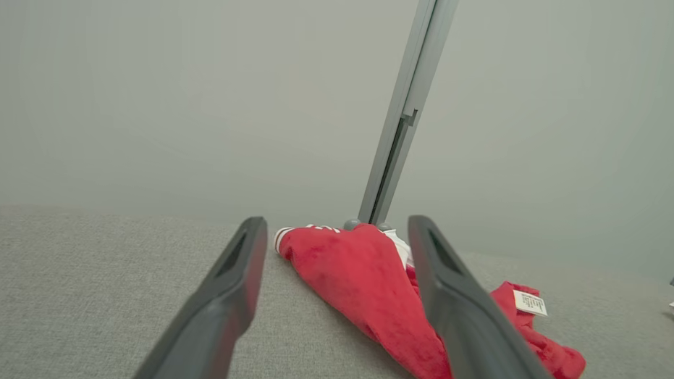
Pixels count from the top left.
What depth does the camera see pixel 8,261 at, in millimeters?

I'd estimate 291 mm.

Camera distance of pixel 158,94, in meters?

0.642 m from the camera.

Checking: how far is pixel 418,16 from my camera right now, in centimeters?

Looks like 65.4 cm.

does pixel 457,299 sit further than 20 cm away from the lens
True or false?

False.

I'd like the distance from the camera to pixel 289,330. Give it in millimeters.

276 mm from the camera.

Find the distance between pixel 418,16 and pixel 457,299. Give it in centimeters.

Somewhere around 68.3 cm.

